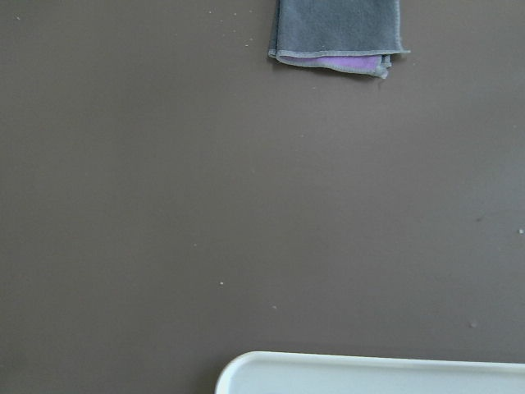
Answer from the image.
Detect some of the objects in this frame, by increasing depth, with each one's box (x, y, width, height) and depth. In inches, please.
1. white tray: [215, 351, 310, 43], 12.6 in
2. gray folded cloth: [268, 0, 141, 78], 15.2 in

